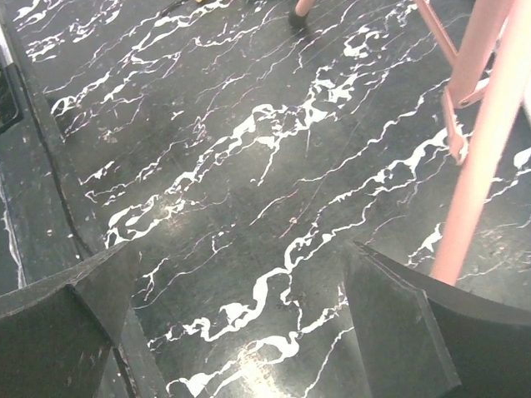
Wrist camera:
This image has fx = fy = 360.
Work out how far left or right the thin pink tripod leg near column 530, row 17 is from the claw. Answer in centimetres. Right by 10.2 cm
How far to go forward till I'm level with the thin pink tripod leg near column 530, row 17? Answer in centimetres. About 4.6 cm
